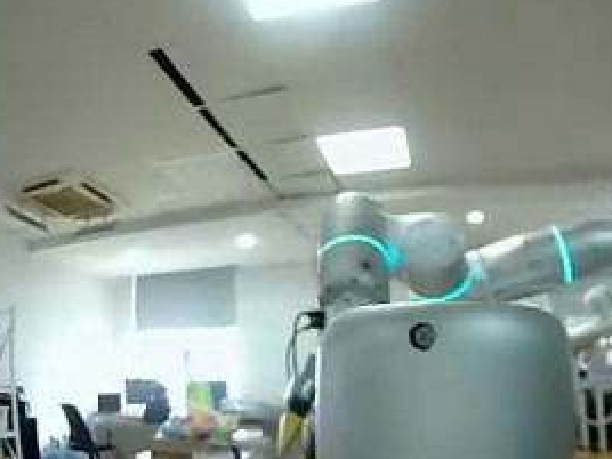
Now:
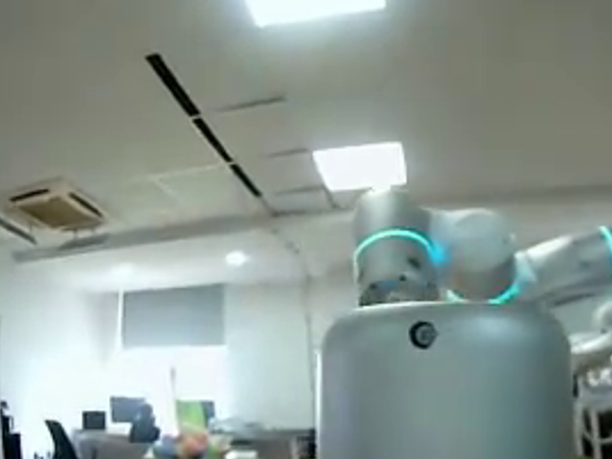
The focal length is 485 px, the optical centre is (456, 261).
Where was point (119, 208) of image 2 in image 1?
[130, 195]
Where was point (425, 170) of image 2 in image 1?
[428, 153]
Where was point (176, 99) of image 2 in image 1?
[181, 90]
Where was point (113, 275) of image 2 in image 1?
[125, 259]
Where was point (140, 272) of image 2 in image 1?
[152, 256]
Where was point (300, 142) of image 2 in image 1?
[304, 129]
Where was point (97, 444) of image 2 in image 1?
[111, 426]
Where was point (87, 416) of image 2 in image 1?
[102, 399]
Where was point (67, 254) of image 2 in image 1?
[80, 241]
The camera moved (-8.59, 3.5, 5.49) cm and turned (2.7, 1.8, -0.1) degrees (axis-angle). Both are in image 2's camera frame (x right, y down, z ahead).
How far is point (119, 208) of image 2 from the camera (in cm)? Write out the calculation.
Same point in image 1: (130, 195)
Lens distortion: too large to triangulate
Depth ≈ 327.4 cm
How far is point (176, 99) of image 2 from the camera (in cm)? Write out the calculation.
Same point in image 1: (181, 90)
Lens distortion: too large to triangulate
Depth ≈ 219.8 cm
